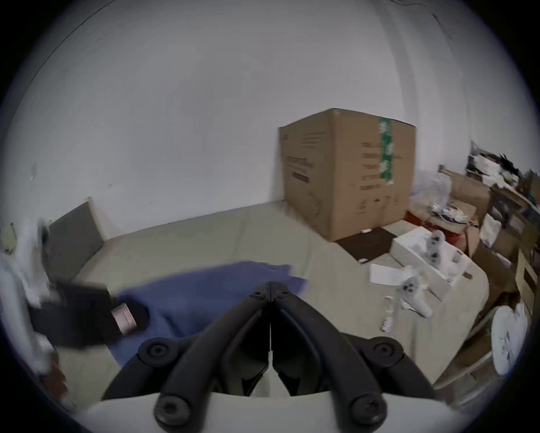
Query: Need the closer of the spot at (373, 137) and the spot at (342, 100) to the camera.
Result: spot at (373, 137)
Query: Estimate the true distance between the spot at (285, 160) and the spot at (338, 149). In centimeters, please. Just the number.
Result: 54.3
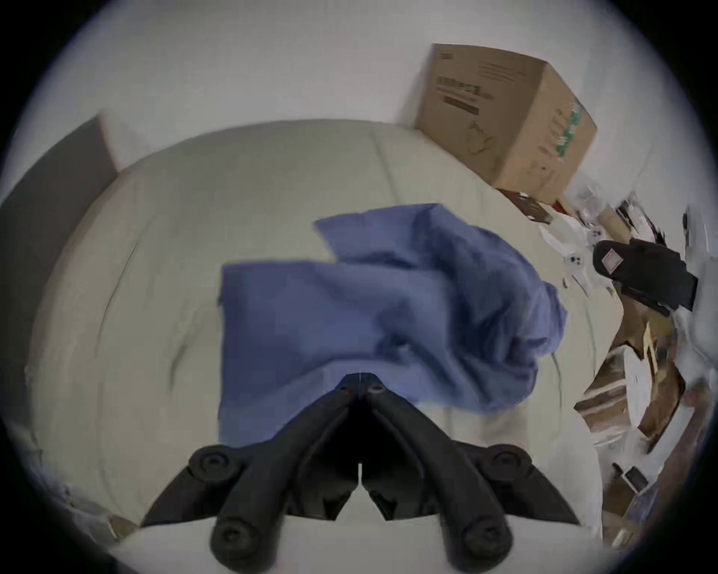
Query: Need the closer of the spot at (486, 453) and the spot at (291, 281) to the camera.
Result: spot at (486, 453)
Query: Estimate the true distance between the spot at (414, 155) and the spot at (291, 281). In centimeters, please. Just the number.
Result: 57.6
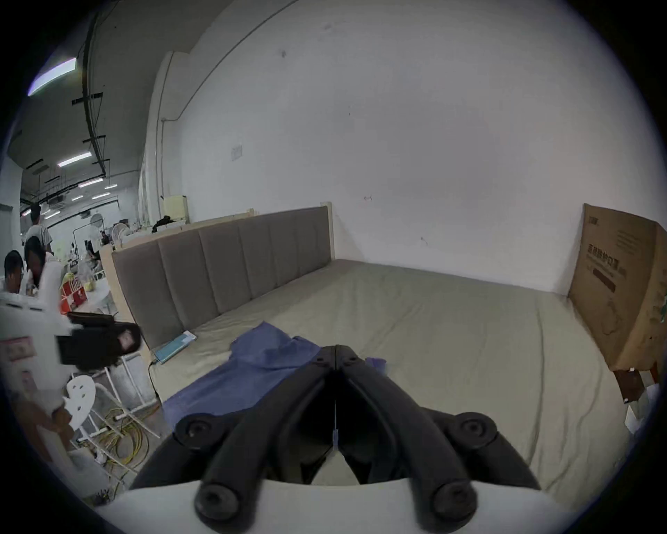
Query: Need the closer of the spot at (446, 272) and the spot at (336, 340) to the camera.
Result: spot at (336, 340)
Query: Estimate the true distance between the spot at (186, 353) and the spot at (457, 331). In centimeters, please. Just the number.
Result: 86.4
